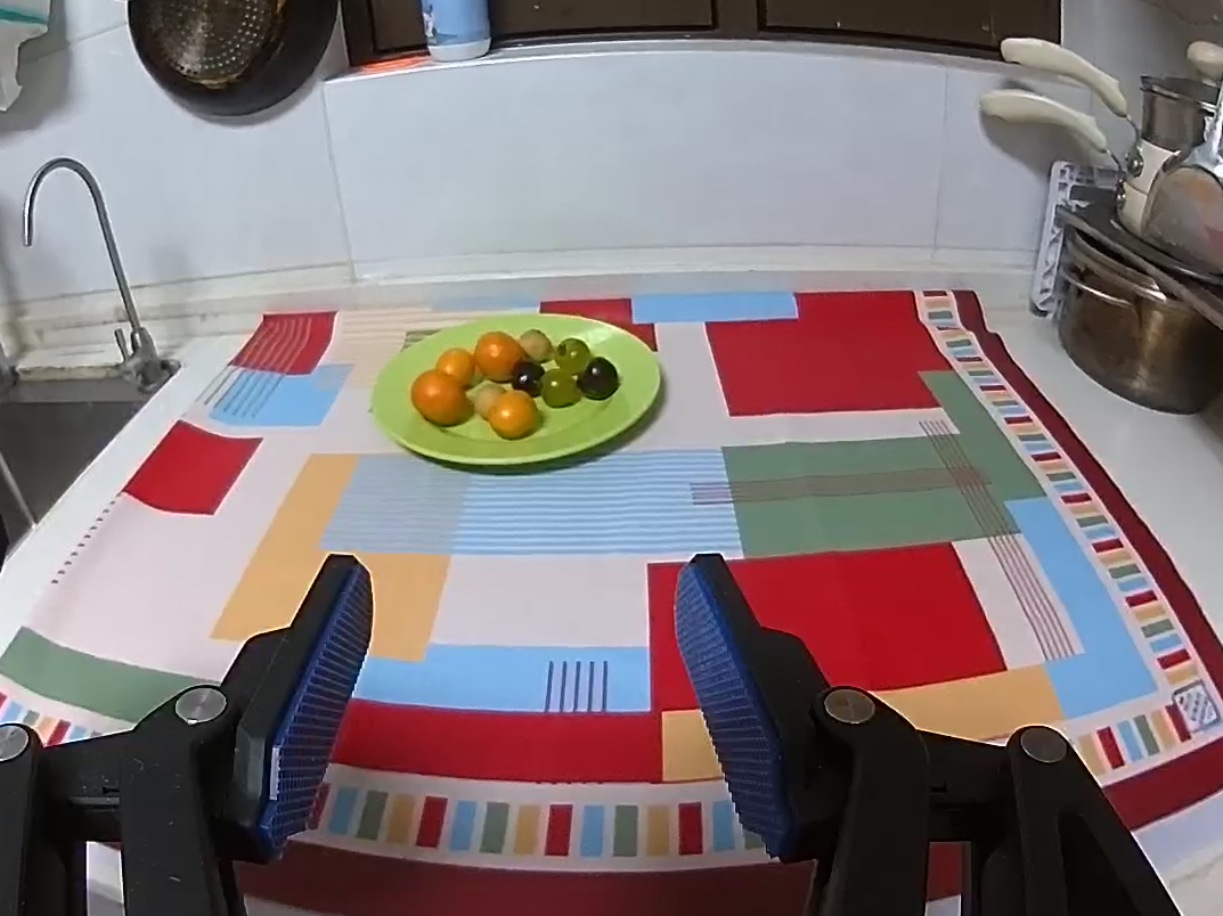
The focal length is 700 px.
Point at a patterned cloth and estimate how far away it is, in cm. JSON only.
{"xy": [896, 499], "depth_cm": 39.5}
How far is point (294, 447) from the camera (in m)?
0.512
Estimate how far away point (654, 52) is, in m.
0.552
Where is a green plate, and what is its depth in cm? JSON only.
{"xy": [567, 432], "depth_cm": 47.8}
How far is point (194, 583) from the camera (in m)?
0.387
